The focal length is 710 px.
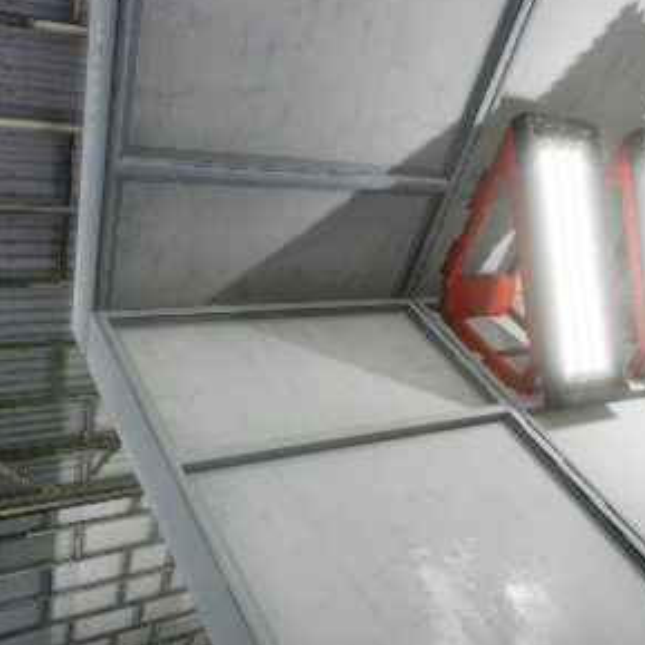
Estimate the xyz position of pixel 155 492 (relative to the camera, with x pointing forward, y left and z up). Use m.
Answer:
(2.96, 0.72, -0.74)

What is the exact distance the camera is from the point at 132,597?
13.7 metres

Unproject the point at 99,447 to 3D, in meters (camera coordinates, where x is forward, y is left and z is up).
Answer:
(10.71, 3.41, -1.96)

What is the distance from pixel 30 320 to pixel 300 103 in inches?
266

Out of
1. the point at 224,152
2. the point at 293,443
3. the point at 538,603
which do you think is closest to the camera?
the point at 538,603

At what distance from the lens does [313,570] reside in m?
2.63

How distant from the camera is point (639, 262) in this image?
4.61 metres

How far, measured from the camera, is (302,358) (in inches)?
151

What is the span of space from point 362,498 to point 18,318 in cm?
727

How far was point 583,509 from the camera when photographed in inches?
134

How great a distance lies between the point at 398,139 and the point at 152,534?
10717 mm

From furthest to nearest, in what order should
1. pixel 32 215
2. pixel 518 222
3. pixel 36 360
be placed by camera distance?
pixel 36 360 → pixel 32 215 → pixel 518 222

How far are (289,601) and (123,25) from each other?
2.25 metres

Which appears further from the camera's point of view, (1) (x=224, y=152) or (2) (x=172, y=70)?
(1) (x=224, y=152)

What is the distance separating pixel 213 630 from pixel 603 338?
2.86m

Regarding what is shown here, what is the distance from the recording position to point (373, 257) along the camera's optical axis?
435 centimetres

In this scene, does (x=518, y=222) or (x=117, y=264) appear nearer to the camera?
(x=117, y=264)

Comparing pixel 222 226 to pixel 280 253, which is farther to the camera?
pixel 280 253

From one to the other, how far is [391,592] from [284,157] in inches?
84.5

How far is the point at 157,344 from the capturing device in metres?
3.57

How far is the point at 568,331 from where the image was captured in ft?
13.3

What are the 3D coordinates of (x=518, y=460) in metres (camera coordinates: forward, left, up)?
(3.59, -1.01, -0.73)

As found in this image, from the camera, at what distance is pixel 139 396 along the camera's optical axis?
10.3ft
